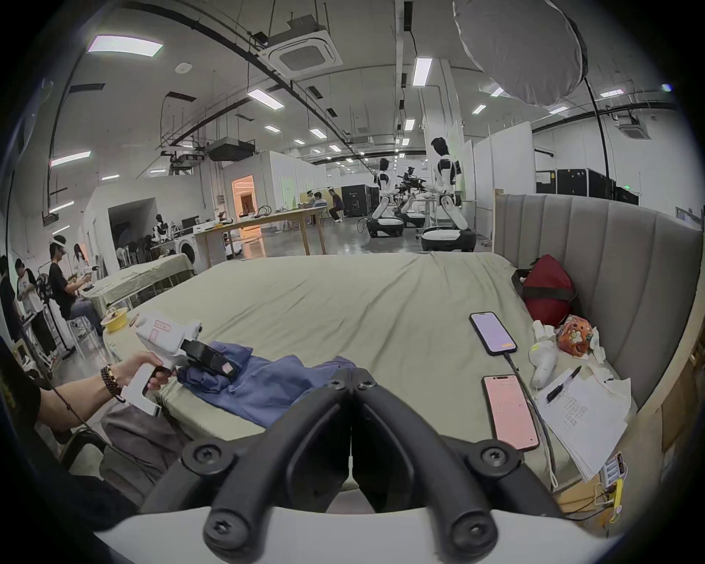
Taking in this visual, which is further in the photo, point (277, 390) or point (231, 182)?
point (231, 182)

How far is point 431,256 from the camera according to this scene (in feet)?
3.54

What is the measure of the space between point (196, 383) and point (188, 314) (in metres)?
0.52

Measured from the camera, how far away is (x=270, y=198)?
265.08 inches

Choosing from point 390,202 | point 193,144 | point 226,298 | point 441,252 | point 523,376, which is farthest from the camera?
point 193,144

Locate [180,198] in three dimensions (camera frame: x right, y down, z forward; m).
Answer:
(-6.155, -2.987, 5.354)

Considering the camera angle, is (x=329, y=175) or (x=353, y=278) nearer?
(x=353, y=278)

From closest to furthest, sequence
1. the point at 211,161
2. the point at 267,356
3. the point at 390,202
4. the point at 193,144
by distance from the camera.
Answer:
the point at 267,356 → the point at 390,202 → the point at 193,144 → the point at 211,161

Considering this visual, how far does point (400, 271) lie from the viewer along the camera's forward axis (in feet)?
2.96

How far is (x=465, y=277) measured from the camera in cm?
75.4

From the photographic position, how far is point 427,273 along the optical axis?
2.772 feet

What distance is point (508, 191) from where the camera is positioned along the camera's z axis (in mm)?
2186

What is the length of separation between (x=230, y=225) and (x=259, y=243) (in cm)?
357.3

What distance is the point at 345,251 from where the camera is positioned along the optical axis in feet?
11.00

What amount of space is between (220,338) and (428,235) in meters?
2.48

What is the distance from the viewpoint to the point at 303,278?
3.087ft

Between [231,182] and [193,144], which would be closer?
[193,144]

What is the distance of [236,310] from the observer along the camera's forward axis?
679 mm

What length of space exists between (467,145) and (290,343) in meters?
4.80

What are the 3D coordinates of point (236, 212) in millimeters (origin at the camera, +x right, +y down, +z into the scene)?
(-4503, -2715, 6974)

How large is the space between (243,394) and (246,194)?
8426mm

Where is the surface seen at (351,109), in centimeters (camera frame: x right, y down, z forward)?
(-5.9, -705.7, 662.1)

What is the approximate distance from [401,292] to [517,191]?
2.64 meters
